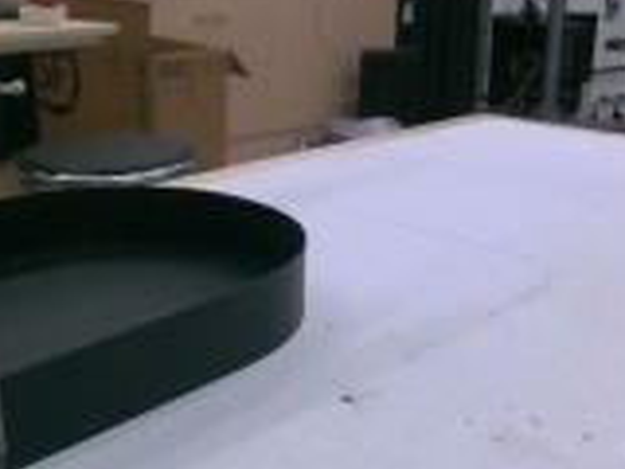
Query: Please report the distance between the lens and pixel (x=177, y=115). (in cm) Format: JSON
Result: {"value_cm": 250.1}
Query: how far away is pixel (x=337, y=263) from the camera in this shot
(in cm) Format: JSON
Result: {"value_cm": 39.8}
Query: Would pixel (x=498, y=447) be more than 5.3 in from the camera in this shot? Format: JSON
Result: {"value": true}
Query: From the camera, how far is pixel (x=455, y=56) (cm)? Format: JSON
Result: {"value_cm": 144.8}
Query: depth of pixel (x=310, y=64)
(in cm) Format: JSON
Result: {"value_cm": 331.9}
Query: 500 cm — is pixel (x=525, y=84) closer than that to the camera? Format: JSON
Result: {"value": true}
